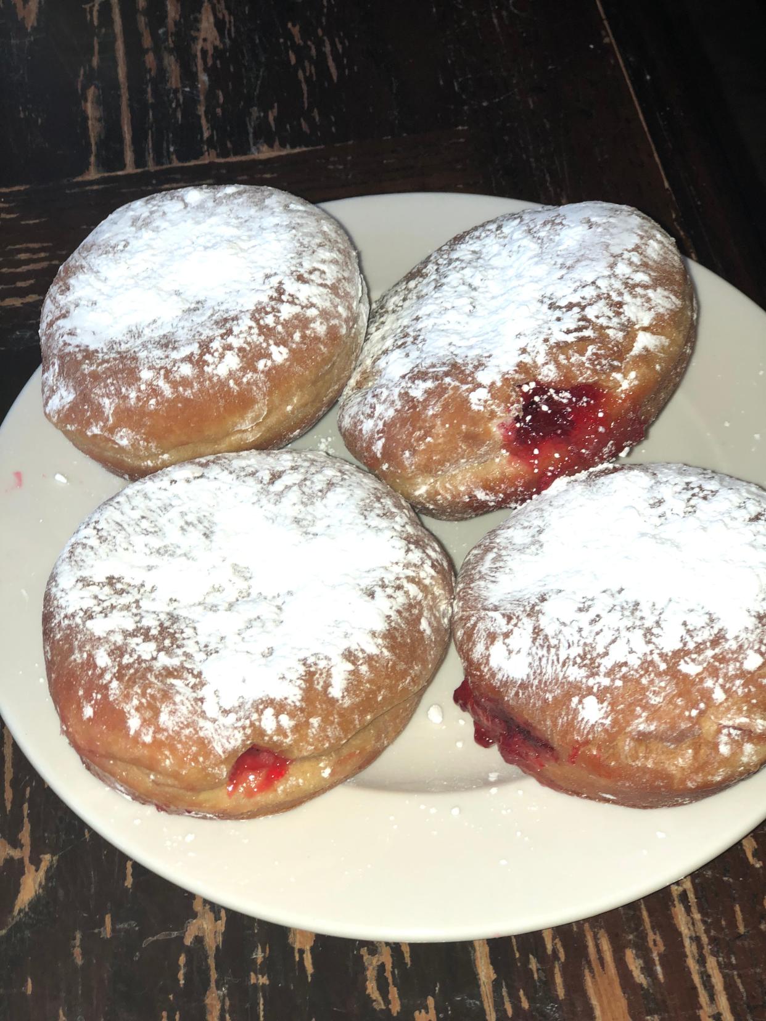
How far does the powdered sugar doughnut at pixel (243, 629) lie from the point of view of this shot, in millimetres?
310 millimetres
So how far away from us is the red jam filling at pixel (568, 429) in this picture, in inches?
13.1 inches
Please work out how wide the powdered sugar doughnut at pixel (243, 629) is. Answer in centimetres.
8.8 centimetres
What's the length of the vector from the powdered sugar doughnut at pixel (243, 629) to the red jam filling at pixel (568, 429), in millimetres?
87 millimetres
